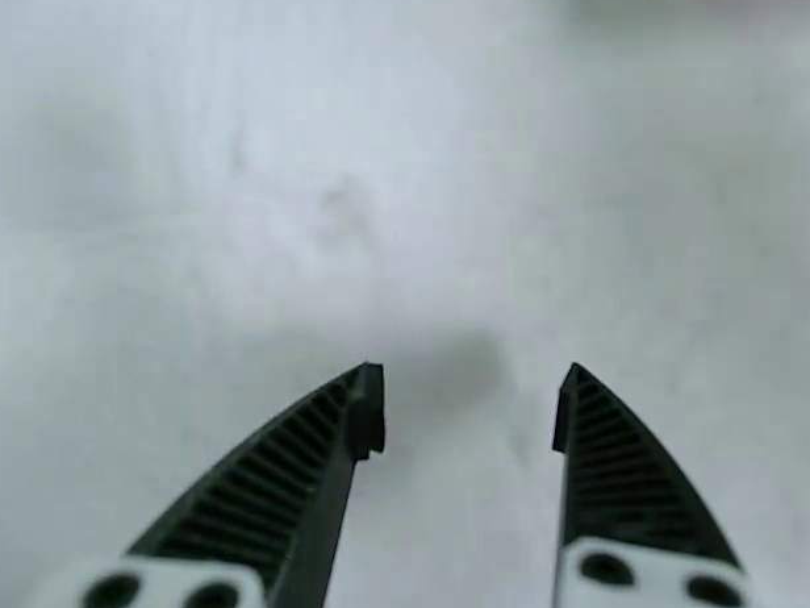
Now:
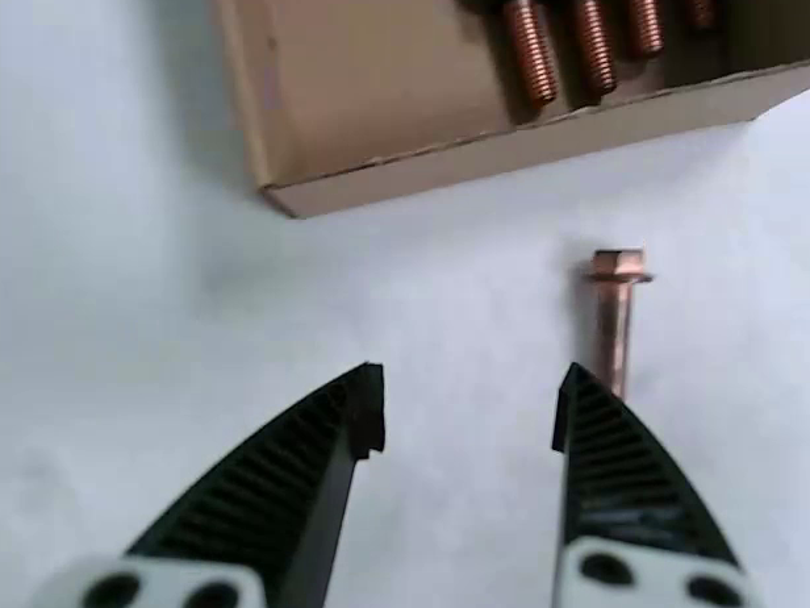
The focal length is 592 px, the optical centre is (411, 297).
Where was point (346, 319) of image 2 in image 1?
[738, 71]
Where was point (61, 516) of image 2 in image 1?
[353, 255]
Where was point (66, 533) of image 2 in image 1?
[355, 276]
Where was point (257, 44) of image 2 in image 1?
out of view
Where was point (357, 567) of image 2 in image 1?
[715, 382]
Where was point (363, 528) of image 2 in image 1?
[730, 333]
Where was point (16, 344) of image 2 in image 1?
[339, 55]
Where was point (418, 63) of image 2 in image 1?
out of view
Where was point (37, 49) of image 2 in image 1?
out of view
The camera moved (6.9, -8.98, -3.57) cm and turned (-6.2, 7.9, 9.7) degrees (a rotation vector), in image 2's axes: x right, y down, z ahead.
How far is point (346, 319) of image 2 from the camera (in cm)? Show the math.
Match in image 1: (738, 71)
Lens distortion: small
Without the rotation = (738, 71) rotated by (6.2, -7.9, -9.7) degrees = (606, -35)
Shift in y = -35 - 319 = -354 px
Pixels from centre = -35 - 297 = -332 px
Depth = (focal length × move down - pixels from centre × move ahead) / shift = (592 × (-8.98) - (-332) × (-3.57)) / (-354) = (-5316.16 - 1185.24) / (-354) = -6501.4 / (-354) = 18.4 cm
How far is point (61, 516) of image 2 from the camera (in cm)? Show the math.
Match in image 1: (353, 255)
Lens distortion: small
Without the rotation = (353, 255) rotated by (6.2, -7.9, -9.7) degrees = (256, 206)
Shift in y = 206 - 516 = -310 px
Pixels from centre = 206 - 297 = -91 px
Depth = (focal length × move down - pixels from centre × move ahead) / shift = (592 × (-8.98) - (-91) × (-3.57)) / (-310) = (-5316.16 - 324.87) / (-310) = -5641.03 / (-310) = 18.2 cm
